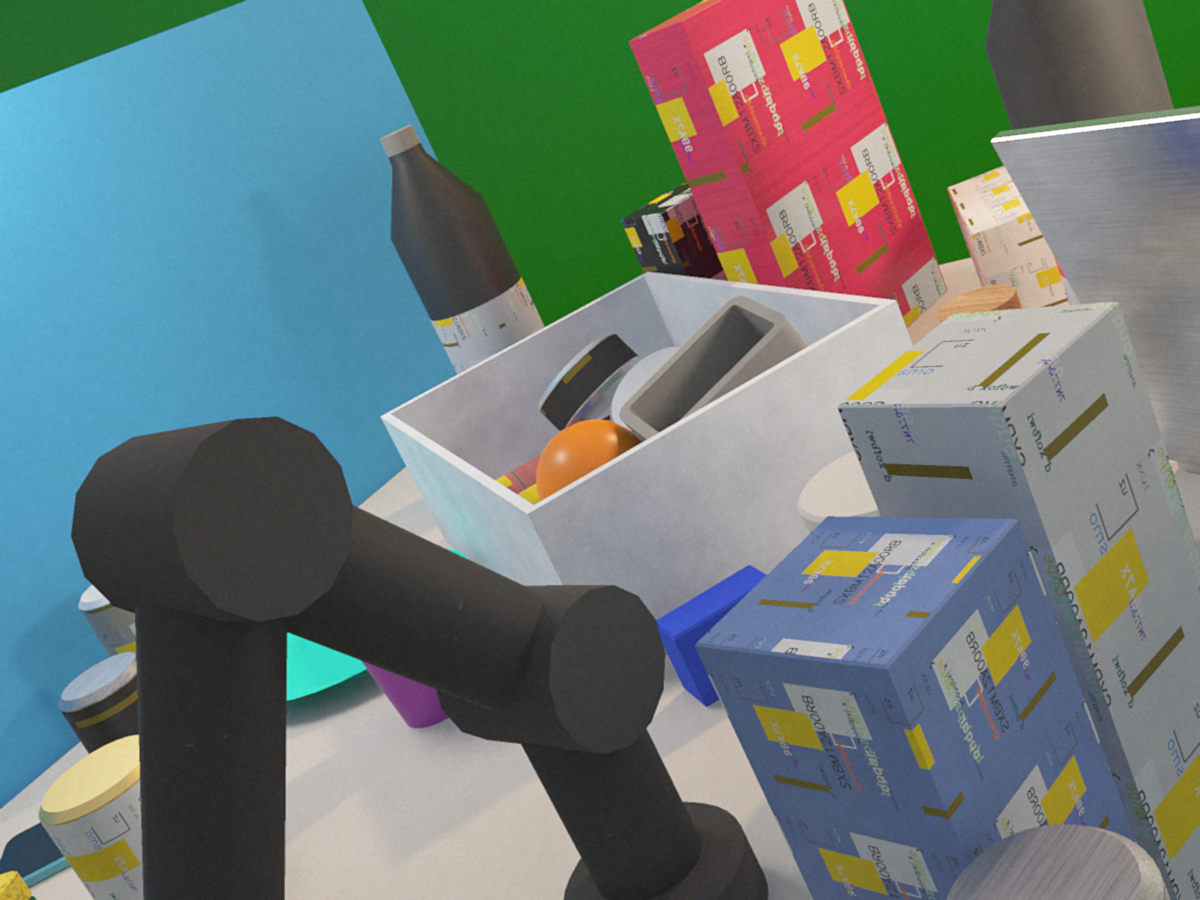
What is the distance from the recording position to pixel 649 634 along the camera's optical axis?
1.761ft

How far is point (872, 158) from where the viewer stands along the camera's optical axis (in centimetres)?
111.7

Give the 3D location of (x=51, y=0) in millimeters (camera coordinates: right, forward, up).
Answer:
(-1383, 3455, 1134)

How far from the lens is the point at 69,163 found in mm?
1152

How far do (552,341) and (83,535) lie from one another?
0.727 m

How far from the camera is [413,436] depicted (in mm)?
1012

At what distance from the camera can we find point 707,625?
726mm

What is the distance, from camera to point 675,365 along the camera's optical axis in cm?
88.4

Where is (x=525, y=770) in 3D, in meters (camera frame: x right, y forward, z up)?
(-0.041, 0.757, -0.177)

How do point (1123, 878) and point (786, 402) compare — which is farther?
point (786, 402)

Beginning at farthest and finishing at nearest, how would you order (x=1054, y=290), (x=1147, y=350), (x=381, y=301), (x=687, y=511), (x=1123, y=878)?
(x=381, y=301), (x=1054, y=290), (x=687, y=511), (x=1147, y=350), (x=1123, y=878)

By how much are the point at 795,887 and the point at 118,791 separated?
0.324 meters

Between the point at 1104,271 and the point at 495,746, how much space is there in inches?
16.60

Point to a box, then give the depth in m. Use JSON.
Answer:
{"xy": [789, 150], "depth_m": 1.047}

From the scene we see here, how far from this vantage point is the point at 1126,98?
2.517 ft

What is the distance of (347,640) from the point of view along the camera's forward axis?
467mm

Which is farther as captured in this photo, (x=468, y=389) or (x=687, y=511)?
(x=468, y=389)

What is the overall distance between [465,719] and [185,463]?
18.6 cm
